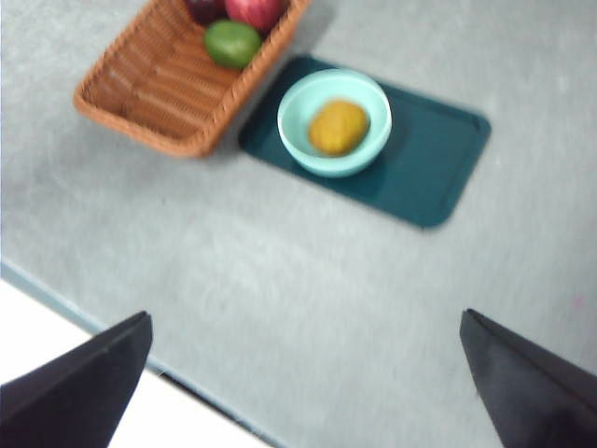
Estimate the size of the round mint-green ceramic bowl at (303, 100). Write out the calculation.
Actual span ≈ 12.2 cm
Edges: (296, 160), (374, 81)
Span in the image = √((374 - 296)² + (160 - 81)²) = 111 px
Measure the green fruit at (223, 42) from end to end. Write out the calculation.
Actual span ≈ 7.0 cm
Edges: (203, 38), (258, 50)
Span in the image = √((258 - 203)² + (50 - 38)²) = 56 px
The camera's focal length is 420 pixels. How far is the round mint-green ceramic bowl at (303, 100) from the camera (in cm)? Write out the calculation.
Distance from the camera = focal length · actual span / span in the image = 420 · 12.2 / 111 = 46.2 cm
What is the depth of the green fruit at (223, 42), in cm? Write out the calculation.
Distance from the camera = focal length · actual span / span in the image = 420 · 7.0 / 56 = 52.5 cm
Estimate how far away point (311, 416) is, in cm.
39.3
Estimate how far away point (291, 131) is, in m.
0.464
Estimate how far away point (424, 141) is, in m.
0.486
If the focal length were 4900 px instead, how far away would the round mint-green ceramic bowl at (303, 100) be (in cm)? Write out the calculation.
Distance from the camera = focal length · actual span / span in the image = 4900 · 12.2 / 111 = 538.6 cm
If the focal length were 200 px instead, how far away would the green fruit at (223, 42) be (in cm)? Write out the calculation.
Distance from the camera = focal length · actual span / span in the image = 200 · 7.0 / 56 = 25.0 cm
